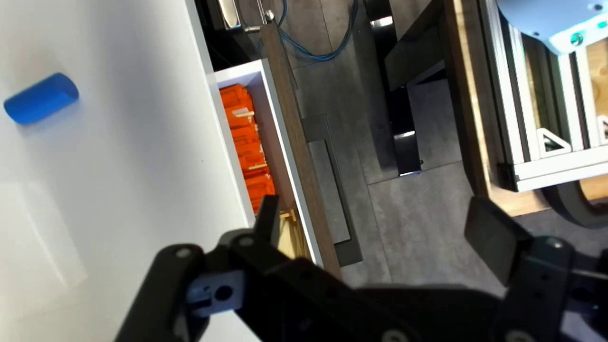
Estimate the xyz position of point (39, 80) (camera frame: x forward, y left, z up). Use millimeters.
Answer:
(372, 285, 97)

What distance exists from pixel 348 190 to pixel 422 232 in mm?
306

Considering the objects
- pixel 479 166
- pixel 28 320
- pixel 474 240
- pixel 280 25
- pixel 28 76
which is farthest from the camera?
pixel 280 25

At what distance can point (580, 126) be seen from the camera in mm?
448

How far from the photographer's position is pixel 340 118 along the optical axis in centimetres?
122.4

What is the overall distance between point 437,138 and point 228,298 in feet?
3.952

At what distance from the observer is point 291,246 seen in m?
0.501

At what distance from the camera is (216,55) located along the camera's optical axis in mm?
448

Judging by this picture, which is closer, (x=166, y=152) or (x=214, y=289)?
(x=214, y=289)

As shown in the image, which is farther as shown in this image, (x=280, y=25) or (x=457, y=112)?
(x=280, y=25)

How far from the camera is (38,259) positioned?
39.7cm

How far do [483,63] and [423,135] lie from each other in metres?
0.758

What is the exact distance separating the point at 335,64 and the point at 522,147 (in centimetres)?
85.1

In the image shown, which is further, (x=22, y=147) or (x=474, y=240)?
(x=22, y=147)

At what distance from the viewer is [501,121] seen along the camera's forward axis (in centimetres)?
46.0

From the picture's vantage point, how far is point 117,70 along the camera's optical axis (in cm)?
36.7

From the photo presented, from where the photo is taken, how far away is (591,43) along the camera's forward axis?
45.3 centimetres

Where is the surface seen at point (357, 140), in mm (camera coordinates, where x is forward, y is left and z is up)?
(1226, -178, 112)

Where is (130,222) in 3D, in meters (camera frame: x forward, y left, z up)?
(0.385, 0.195, -0.056)

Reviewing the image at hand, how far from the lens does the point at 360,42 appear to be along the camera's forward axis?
1200 millimetres

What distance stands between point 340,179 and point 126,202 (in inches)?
10.67

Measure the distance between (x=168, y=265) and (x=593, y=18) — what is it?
48.9cm

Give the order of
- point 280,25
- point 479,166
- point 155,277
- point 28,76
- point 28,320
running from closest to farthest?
point 155,277, point 28,76, point 28,320, point 479,166, point 280,25
